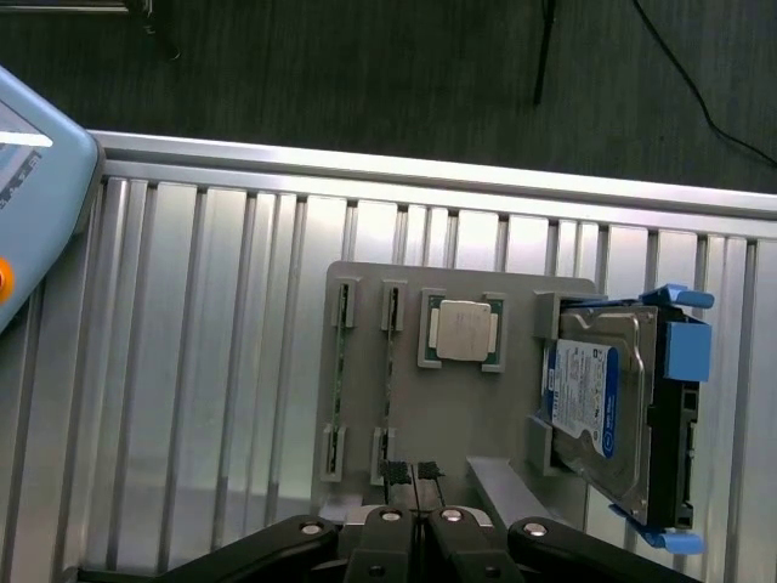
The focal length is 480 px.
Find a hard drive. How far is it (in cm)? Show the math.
Position in the image: (622, 418)
Opposite edges: (614, 503), (630, 305)
Size in pixels = sqrt((630 - 614)**2 + (503 - 305)**2) = 199 px
Actual size ~ 10.2 cm
Depth = focal length * actual size / size in pixels = 480 * 10.2 / 199 = 24.6 cm
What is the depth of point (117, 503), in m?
0.36
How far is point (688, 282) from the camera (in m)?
0.38
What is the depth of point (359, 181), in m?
0.38
